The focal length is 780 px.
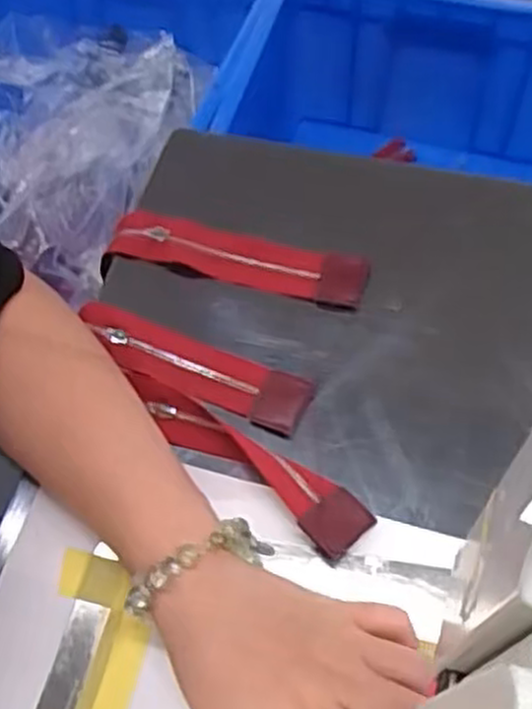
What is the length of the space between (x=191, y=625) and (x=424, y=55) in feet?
2.491

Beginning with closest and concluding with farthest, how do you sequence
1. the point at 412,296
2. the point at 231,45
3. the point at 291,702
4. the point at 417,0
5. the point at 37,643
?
the point at 291,702 < the point at 37,643 < the point at 412,296 < the point at 417,0 < the point at 231,45

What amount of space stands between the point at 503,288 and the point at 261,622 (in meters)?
0.243

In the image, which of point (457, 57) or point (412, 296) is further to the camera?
point (457, 57)

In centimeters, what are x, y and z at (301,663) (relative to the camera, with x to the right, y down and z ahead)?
(1.5, 12.8, 31.2)

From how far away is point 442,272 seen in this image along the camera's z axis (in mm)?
465

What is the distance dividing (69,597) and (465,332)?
0.852 feet

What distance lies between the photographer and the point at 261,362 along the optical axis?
0.446m

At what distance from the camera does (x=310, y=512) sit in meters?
0.391

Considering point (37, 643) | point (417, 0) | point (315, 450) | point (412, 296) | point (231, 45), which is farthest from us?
point (231, 45)

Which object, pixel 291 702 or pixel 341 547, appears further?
pixel 341 547

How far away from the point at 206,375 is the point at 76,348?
0.079 meters

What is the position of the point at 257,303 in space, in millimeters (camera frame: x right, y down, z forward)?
(-5, -29, 466)

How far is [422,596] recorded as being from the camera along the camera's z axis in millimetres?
373

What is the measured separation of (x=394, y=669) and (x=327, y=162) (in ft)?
1.059

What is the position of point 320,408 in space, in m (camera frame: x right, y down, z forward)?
(0.030, 0.030, 0.431)

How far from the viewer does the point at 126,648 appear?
0.367 metres

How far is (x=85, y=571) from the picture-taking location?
391mm

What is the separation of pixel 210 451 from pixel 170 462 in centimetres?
4.9

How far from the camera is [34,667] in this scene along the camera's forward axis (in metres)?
0.370

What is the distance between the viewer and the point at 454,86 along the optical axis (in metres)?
0.922

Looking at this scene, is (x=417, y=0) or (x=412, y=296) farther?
(x=417, y=0)

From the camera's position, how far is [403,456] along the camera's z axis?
415 millimetres
